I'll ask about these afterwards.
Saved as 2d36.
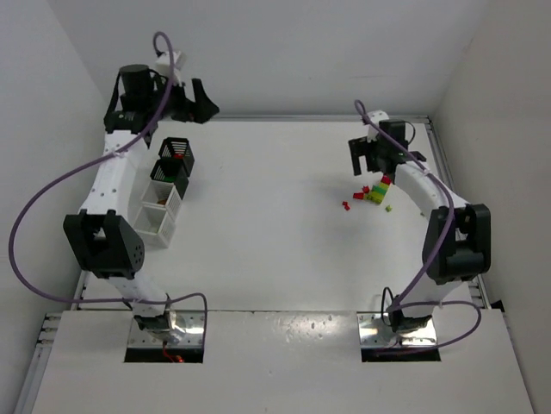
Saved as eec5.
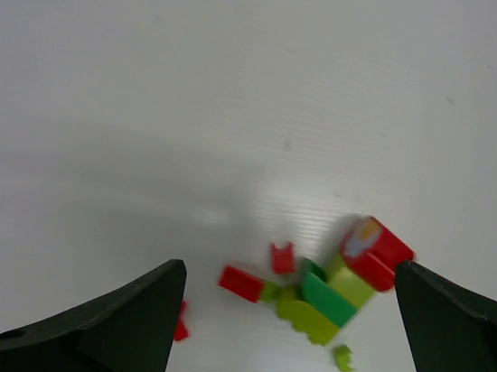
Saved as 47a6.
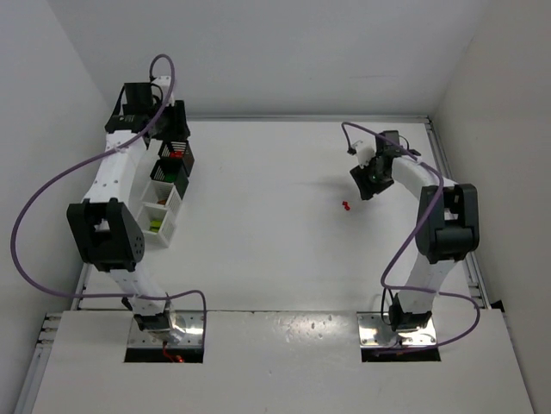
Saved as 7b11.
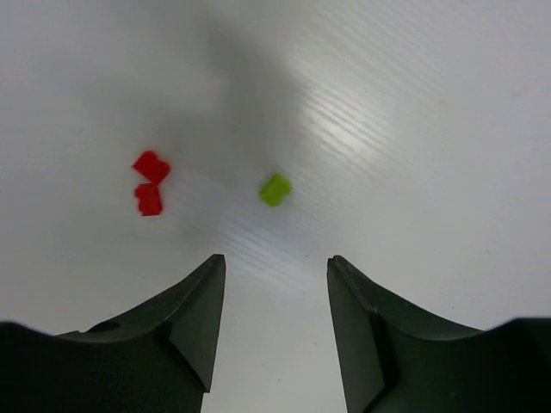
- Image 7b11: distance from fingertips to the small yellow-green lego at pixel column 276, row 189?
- approximately 46 mm
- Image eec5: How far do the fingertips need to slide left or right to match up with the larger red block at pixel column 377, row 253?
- right by 59 mm
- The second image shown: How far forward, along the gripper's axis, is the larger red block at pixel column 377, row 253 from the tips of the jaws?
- approximately 57 mm
